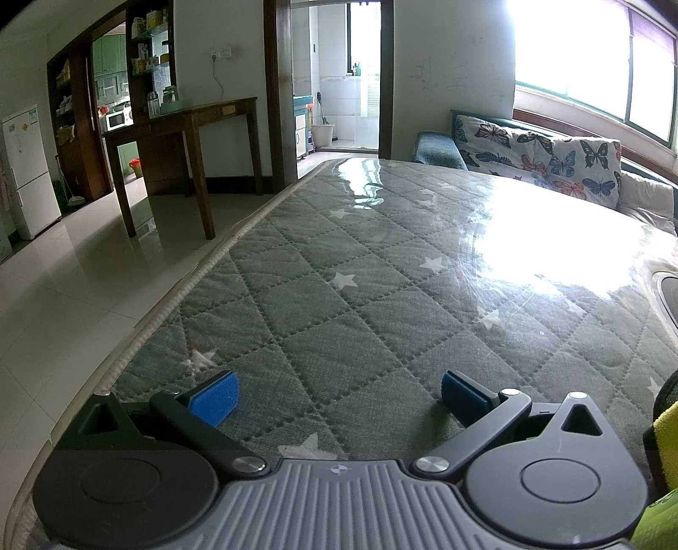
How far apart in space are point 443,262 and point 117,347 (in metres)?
0.26

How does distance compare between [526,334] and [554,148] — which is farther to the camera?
[554,148]

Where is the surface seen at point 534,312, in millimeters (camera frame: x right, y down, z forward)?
(141, 10, 200)

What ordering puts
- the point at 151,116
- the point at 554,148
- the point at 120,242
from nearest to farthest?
the point at 554,148, the point at 151,116, the point at 120,242

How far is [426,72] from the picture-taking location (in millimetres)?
1503

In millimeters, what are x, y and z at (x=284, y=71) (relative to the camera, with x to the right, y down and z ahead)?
(-397, -1572, 1758)

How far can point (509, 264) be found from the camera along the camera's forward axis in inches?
9.89

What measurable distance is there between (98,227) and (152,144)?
0.86m

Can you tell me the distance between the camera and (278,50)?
160.7cm

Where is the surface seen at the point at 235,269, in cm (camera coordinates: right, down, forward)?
(-8.5, -2.2, 24.3)

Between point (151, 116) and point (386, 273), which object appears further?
point (151, 116)

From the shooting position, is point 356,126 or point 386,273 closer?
point 386,273

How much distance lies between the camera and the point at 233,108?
1608mm

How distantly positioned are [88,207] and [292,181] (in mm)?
2455

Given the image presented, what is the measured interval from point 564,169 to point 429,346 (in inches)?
73.51

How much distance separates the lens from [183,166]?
221.1 centimetres

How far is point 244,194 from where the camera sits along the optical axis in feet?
7.42

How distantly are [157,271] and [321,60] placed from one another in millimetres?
3581

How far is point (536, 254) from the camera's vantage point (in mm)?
268

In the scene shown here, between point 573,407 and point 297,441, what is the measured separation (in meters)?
0.11

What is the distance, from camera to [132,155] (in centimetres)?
304.6

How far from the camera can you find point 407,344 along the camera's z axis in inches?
7.06

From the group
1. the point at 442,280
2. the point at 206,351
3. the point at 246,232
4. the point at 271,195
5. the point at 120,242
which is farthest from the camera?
the point at 271,195
